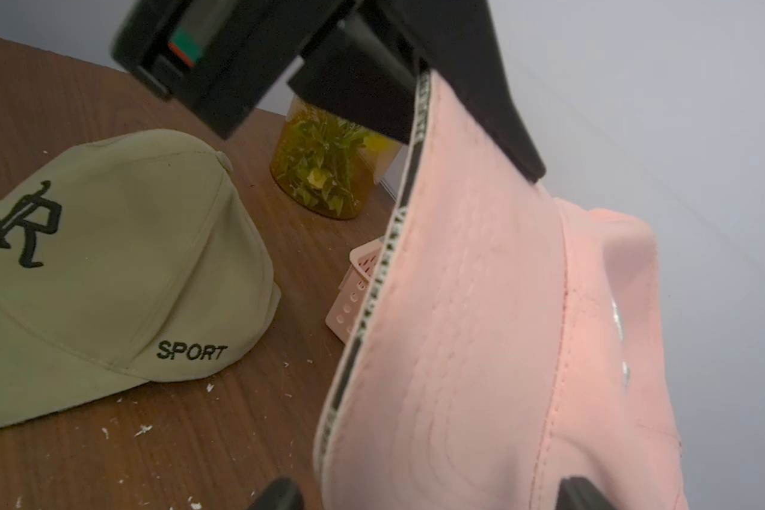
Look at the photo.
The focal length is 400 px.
Query: If the beige cap at (53, 279) slides left in the image, does the sideways gap between it and the pink brim at (477, 344) get smaller?
Result: no
Query: If someone behind the camera can't find the beige cap at (53, 279), should I say check to the right or left of the pink brim at (477, 344)?
Result: left
Query: In a camera coordinate system whose z axis points into the scene, would the pink brim at (477, 344) sit at a higher z than the beige cap at (53, 279)?
Result: no
